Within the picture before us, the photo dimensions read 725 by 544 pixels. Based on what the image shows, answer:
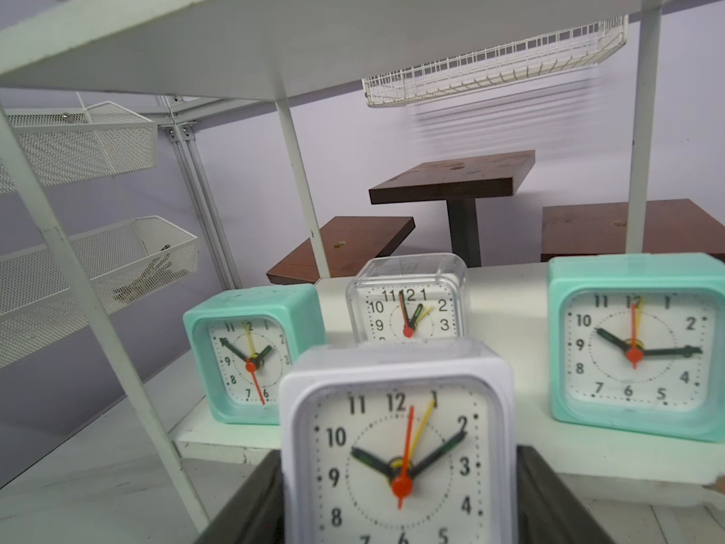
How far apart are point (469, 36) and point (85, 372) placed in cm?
70.2

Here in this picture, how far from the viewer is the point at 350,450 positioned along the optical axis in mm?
85

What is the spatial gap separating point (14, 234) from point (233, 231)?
335 millimetres

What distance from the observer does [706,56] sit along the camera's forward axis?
367 millimetres

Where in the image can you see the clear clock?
[408, 301]

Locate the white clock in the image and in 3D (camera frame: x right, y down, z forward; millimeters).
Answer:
(400, 465), at (10, 45, 84)

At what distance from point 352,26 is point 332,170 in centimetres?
50.1

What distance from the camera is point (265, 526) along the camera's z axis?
79 millimetres

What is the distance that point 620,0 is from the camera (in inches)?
6.85

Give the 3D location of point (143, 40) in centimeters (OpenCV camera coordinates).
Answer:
(-7.3, -7.3, 12.3)

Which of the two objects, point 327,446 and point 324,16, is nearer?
point 327,446

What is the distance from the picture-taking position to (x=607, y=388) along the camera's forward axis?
0.419ft

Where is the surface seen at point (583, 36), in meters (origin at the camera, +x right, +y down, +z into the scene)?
(0.284, -0.281, 0.407)

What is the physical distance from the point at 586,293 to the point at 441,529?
91 mm

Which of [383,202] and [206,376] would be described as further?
[383,202]

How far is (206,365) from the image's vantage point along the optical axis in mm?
184

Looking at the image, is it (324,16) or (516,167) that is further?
(516,167)

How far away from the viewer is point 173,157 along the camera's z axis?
0.743 metres

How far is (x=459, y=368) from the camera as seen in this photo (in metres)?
0.081
